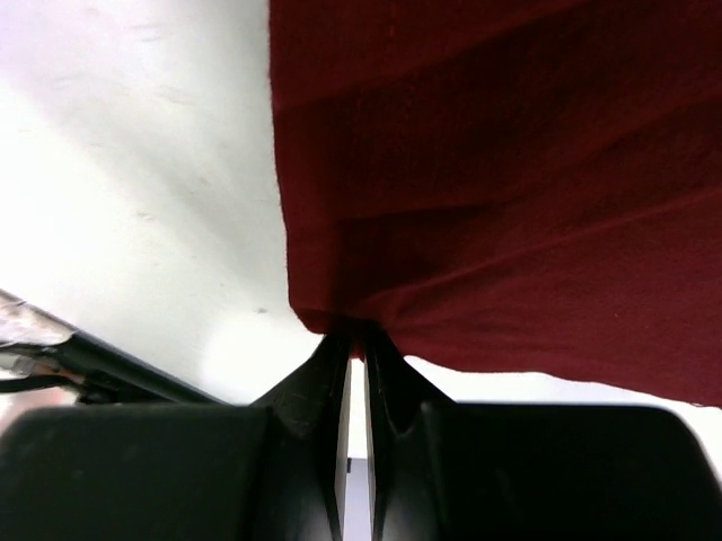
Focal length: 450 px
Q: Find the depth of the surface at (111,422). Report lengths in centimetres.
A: Looks like 3.3 cm.
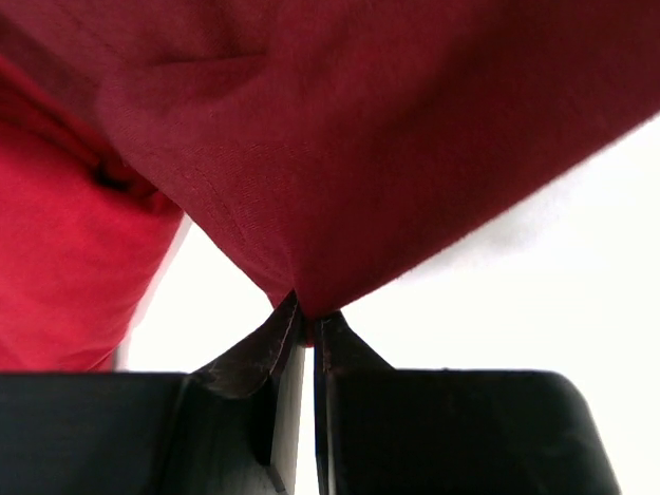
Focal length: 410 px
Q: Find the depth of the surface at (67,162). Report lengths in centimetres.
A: Looks like 13.6 cm.
